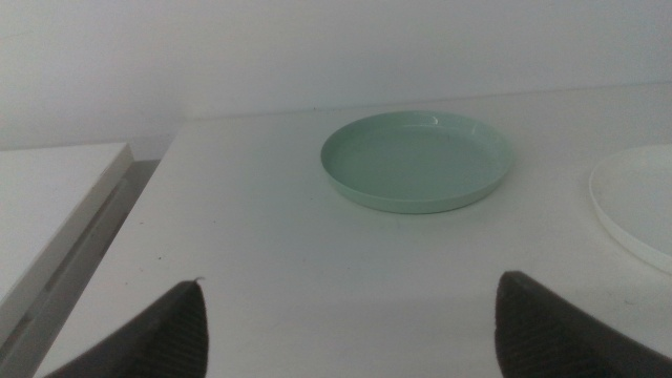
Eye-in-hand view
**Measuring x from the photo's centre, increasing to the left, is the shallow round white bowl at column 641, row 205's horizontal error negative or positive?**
Negative

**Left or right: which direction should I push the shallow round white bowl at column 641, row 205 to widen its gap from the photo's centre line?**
Right

